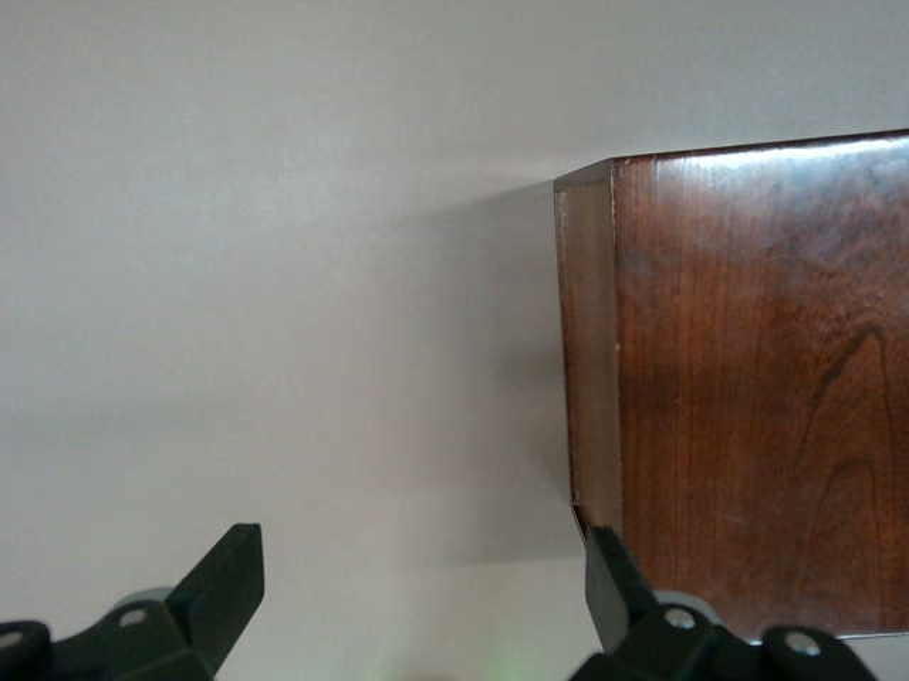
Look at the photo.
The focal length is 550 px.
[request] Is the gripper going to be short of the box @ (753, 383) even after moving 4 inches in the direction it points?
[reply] Yep
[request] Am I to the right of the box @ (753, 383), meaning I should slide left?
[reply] Nope
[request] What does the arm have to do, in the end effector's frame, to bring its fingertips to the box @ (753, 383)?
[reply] 7.8 inches right, 0.9 inches up, 7.4 inches forward
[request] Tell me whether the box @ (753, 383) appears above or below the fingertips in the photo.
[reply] Above
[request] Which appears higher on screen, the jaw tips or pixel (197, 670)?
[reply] The jaw tips
